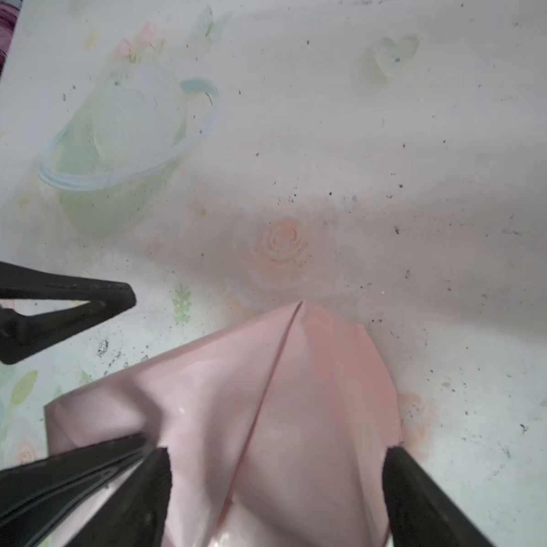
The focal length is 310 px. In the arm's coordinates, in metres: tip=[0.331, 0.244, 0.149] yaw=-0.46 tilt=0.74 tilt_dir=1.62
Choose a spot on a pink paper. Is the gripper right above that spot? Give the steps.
Pink paper: pixel (268, 405)
Where the gripper would land: (280, 459)
Error right in the picture ≈ -0.004 m
Error up in the picture ≈ 0.015 m
Picture right, in the arm's axes = (cos(yaw), sin(yaw)) = (cos(-0.46), sin(-0.46)) = (0.896, -0.444)
Picture up, in the arm's axes = (-sin(yaw), cos(yaw)) = (0.444, 0.896)
Move = error right · picture right + error up · picture up = -0.004 · (0.896, -0.444) + 0.015 · (0.444, 0.896) = (0.003, 0.015) m
Goal = tip + move = (0.331, 0.244) + (0.003, 0.015) = (0.334, 0.259) m
Length of the move = √(0.003² + 0.015²) = 0.015 m
Lined up (within 0.02 m)? 0.015 < 0.02, so yes
